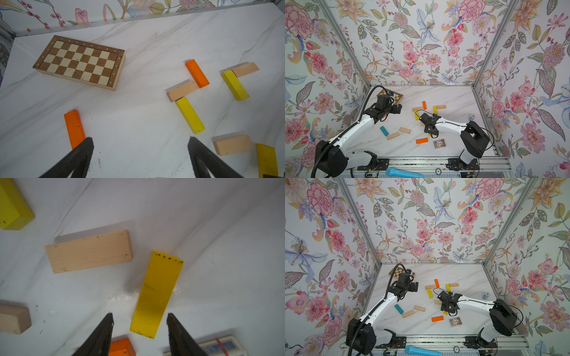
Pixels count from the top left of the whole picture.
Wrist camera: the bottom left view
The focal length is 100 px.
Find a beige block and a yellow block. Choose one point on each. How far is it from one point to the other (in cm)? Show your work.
Beige block: at (89, 252), depth ≈ 10.1 cm
Yellow block: at (157, 291), depth ≈ 10.0 cm
Gap across the image ≈ 7.8 cm
Depth gap = 10.1 - 10.0 = 0.1 cm
Straight-line distance = √(gap across the image² + depth gap²) = √(7.8² + 0.1²) = 7.8 cm
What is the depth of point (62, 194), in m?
0.103
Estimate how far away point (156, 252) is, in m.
0.095
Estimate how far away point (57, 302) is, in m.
0.131
